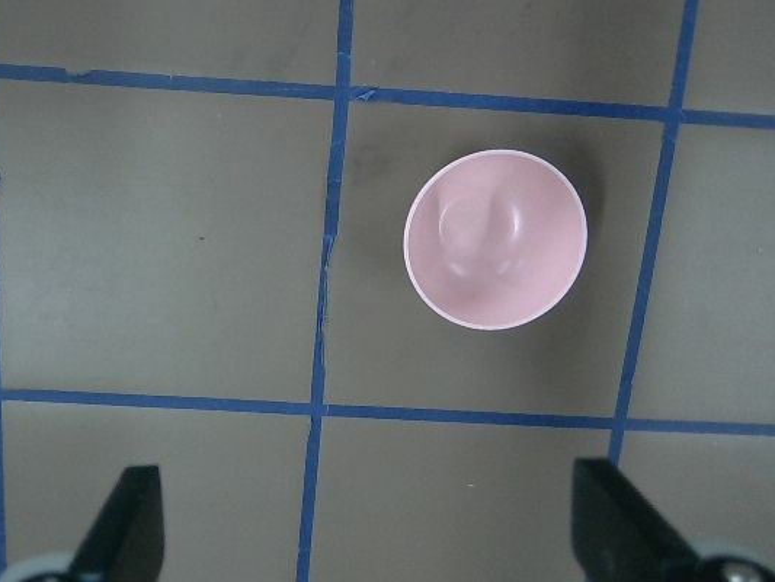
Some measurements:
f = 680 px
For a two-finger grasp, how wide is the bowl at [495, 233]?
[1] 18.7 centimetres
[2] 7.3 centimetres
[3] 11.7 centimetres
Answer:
[3] 11.7 centimetres
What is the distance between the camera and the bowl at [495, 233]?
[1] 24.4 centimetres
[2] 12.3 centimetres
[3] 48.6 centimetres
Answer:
[3] 48.6 centimetres
